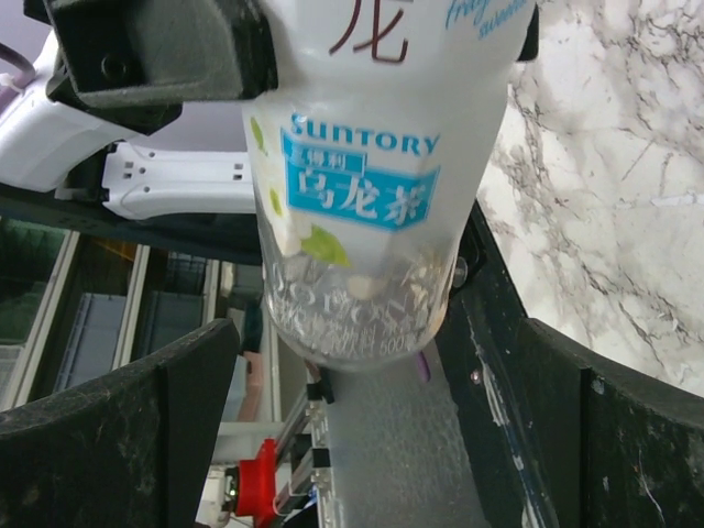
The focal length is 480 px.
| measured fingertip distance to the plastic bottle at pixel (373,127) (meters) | 0.075 |
